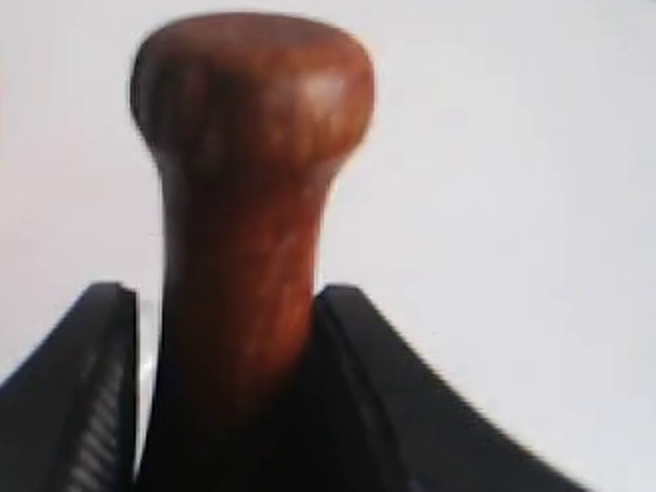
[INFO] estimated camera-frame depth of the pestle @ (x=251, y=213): 10.0 centimeters.
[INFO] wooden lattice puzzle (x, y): Not in the image.
